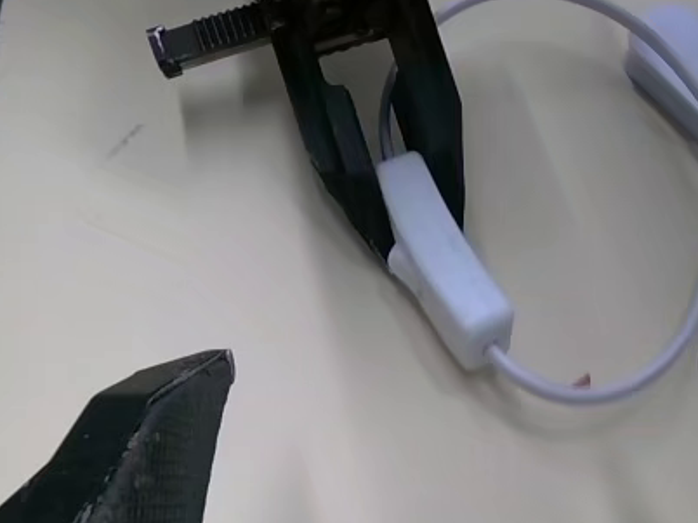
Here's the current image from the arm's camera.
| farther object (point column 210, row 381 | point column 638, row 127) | point column 638, row 127 |
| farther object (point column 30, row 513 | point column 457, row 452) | point column 457, row 452 |
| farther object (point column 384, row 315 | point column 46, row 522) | point column 384, row 315 |
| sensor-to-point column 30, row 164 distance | 22.9 cm |
